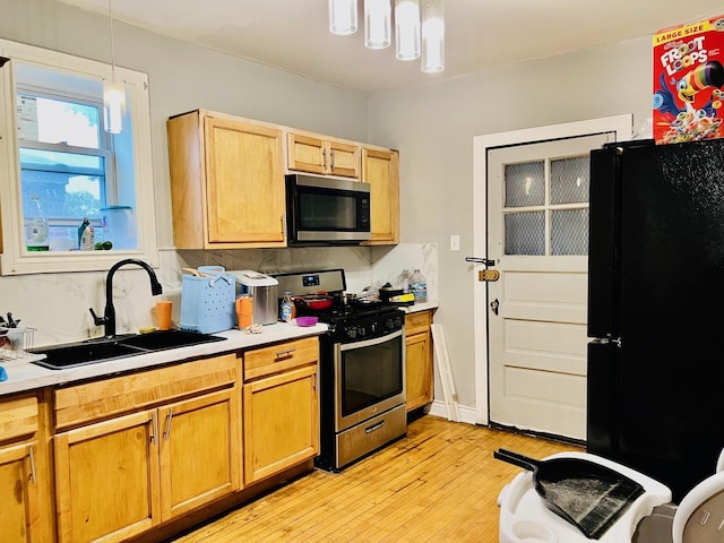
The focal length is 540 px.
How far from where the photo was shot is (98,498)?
215cm

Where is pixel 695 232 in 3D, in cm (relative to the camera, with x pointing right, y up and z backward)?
(94, 11, -152)

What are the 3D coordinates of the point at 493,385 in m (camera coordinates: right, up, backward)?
(0.94, -0.81, -3.82)

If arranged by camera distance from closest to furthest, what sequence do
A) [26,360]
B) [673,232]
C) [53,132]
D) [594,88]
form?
1. [673,232]
2. [26,360]
3. [53,132]
4. [594,88]

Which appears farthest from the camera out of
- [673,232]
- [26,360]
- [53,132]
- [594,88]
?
[594,88]

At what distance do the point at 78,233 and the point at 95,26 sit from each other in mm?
1041

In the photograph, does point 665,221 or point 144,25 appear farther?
point 144,25

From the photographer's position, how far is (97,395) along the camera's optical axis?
2.13 meters

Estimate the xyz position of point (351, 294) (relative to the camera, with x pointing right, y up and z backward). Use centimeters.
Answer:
(-8, -17, -385)

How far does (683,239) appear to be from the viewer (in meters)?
1.54

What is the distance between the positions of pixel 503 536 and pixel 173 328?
7.44 feet

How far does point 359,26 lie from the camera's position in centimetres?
290

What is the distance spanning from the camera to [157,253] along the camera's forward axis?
9.71 ft

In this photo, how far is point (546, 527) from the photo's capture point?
1185 mm

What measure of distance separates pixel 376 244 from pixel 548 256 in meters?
1.30

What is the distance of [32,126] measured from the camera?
270 cm

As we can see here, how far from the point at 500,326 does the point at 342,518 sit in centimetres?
176

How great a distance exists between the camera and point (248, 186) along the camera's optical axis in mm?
3031

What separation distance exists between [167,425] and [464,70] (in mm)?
2956

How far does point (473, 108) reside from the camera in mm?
3822

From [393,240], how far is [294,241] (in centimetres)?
111

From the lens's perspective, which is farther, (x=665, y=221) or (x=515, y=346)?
(x=515, y=346)

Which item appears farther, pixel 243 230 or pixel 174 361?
pixel 243 230
